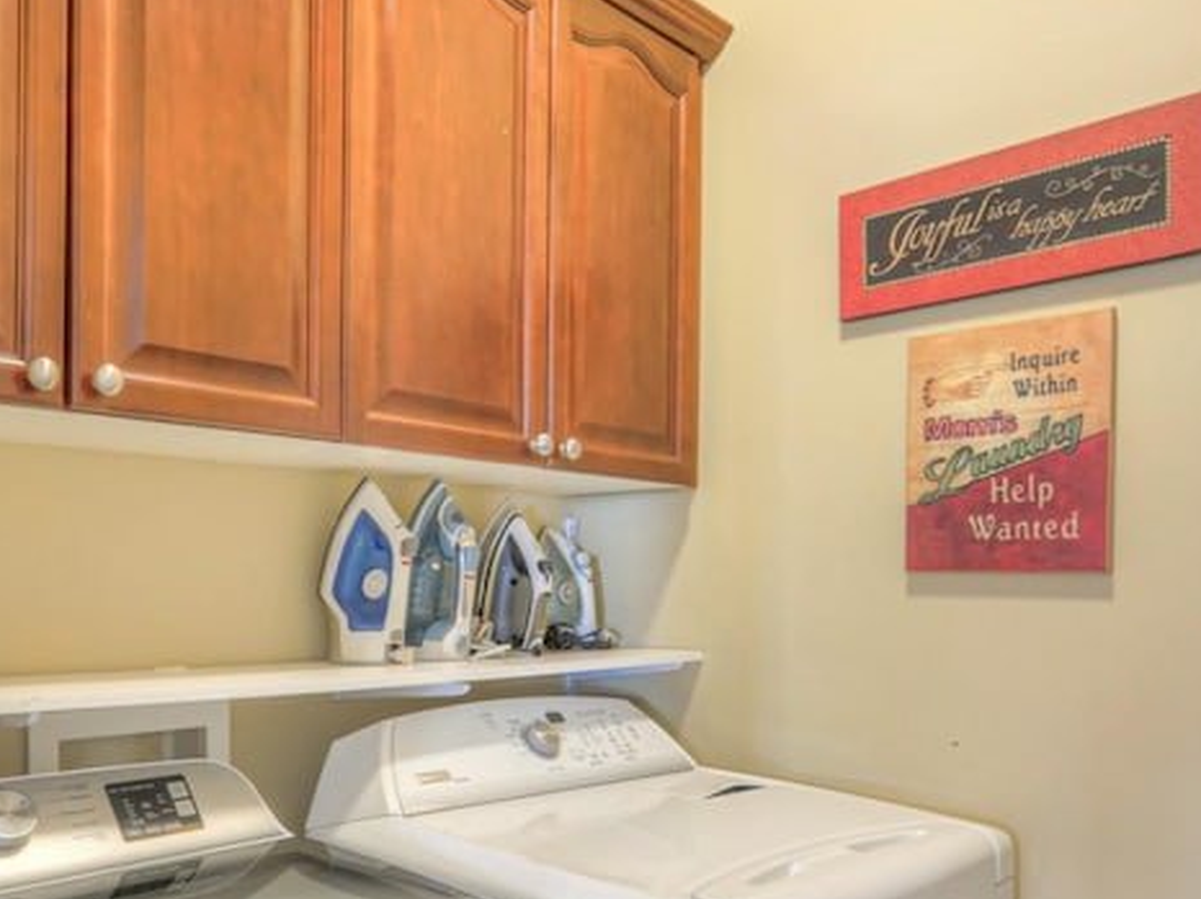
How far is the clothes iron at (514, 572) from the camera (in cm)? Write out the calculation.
Edge pixels: (518, 507), (505, 651)
Real size parallel to the image plane ≈ 27.5 cm
Size in pixels = sqrt((518 - 505)^2 + (651 - 507)^2) = 145 px
Focal length ≈ 1030 px
Distance from the camera = focal length * real size / size in pixels = 1030 * 27.5 / 145 = 195.3 cm
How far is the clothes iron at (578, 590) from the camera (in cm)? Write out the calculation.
Edge pixels: (571, 515), (585, 650)
Real size parallel to the image plane ≈ 27.7 cm
Size in pixels = sqrt((585 - 571)^2 + (650 - 515)^2) = 136 px
Distance from the camera = focal length * real size / size in pixels = 1030 * 27.7 / 136 = 209.8 cm
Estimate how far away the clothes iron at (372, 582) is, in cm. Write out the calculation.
Edge pixels: (371, 479), (351, 664)
Real size parallel to the image plane ≈ 31.6 cm
Size in pixels = sqrt((371 - 351)^2 + (664 - 479)^2) = 186 px
Distance from the camera = focal length * real size / size in pixels = 1030 * 31.6 / 186 = 175.0 cm
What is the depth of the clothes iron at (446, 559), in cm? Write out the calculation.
Edge pixels: (441, 481), (434, 659)
Real size parallel to the image plane ≈ 32.4 cm
Size in pixels = sqrt((441 - 434)^2 + (659 - 481)^2) = 178 px
Distance from the camera = focal length * real size / size in pixels = 1030 * 32.4 / 178 = 187.5 cm
